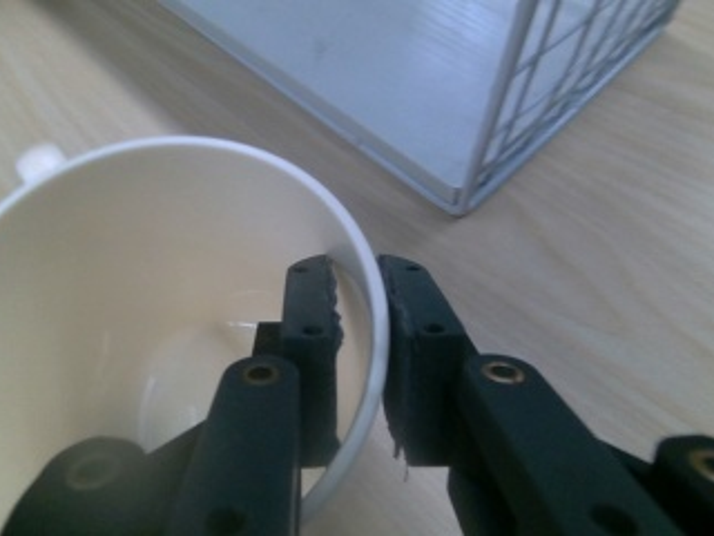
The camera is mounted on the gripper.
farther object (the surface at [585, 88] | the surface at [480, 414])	the surface at [585, 88]
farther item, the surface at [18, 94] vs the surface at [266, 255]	the surface at [18, 94]
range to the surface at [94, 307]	144 millimetres
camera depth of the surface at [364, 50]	227 millimetres
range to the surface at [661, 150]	215 millimetres
